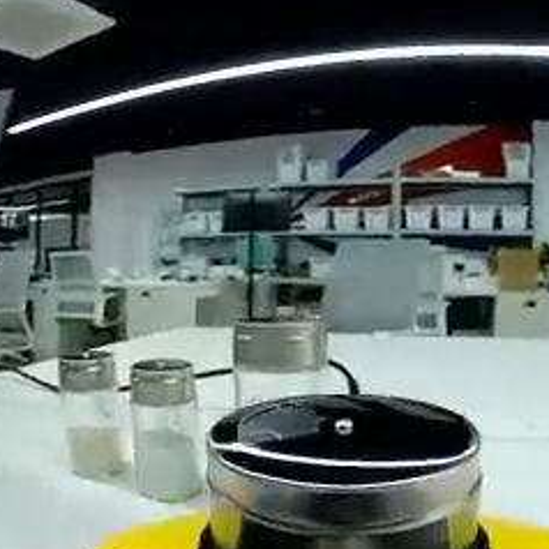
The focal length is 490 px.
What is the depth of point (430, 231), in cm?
497.9
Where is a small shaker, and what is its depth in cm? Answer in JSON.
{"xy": [277, 351], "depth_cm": 26.1}
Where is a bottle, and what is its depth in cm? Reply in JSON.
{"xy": [344, 499], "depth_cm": 7.4}
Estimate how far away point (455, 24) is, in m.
3.09
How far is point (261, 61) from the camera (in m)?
3.54
